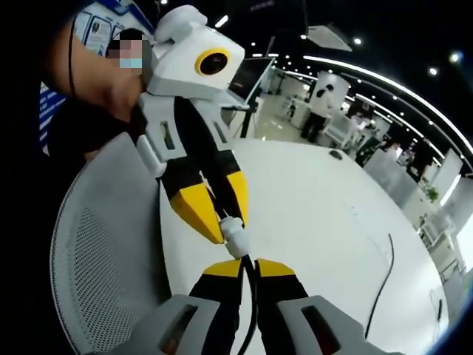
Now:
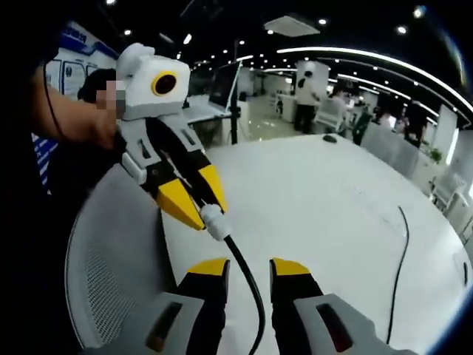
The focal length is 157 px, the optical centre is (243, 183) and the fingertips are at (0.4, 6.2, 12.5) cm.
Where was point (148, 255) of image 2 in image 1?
[140, 241]
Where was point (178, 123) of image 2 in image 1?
[211, 112]
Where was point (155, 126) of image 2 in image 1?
[185, 110]
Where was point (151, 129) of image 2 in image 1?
[180, 113]
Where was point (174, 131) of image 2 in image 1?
[206, 121]
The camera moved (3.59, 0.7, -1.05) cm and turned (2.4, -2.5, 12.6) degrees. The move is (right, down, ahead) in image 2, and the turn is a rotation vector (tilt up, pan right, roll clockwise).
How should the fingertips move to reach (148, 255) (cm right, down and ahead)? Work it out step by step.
In image 1: (140, 241)
Lens distortion: too large to triangulate
Estimated depth ≈ 24.5 cm
Right of the camera ≈ -19.0 cm
Down from the camera ≈ 14.3 cm
From the fingertips = (right, down, depth) − fingertips = (-19.0, 14.3, 24.5) − (0.4, 6.2, 12.5) = (-19.4, 8.1, 12.0) cm
Between the fingers? no
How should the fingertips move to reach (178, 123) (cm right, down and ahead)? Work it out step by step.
In image 1: (211, 112)
Lens distortion: too large to triangulate
Estimated depth ≈ 15.2 cm
Right of the camera ≈ -7.1 cm
Down from the camera ≈ -6.6 cm
From the fingertips = (right, down, depth) − fingertips = (-7.1, -6.6, 15.2) − (0.4, 6.2, 12.5) = (-7.5, -12.8, 2.7) cm
Between the fingers? no
